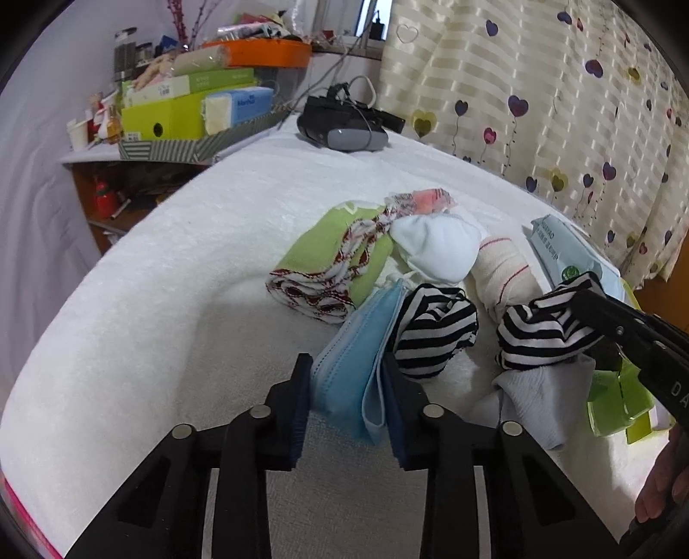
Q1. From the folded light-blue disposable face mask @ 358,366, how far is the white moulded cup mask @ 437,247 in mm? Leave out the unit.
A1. 108

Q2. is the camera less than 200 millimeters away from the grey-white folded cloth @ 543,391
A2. Yes

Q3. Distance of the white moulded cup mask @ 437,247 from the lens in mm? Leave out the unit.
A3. 174

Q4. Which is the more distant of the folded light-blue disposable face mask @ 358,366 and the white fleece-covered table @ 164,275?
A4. white fleece-covered table

